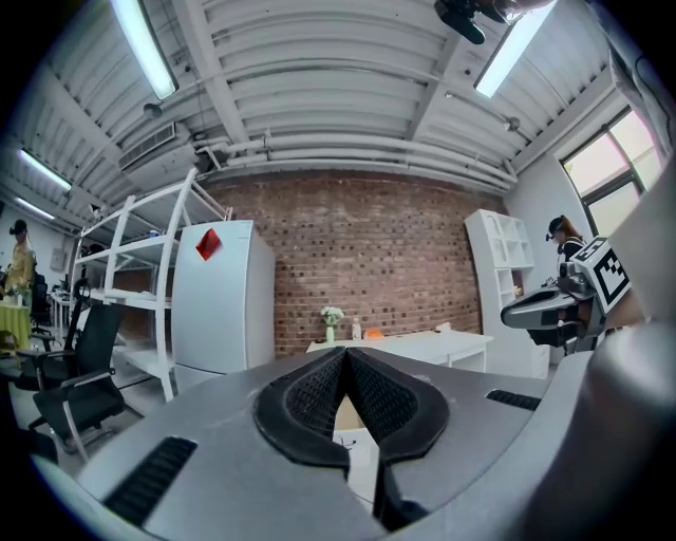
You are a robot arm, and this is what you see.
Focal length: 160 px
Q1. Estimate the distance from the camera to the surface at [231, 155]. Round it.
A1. 1.3 m or so.

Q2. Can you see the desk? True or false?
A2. true

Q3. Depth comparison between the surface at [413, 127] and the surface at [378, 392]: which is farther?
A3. The surface at [413, 127] lies farther out.

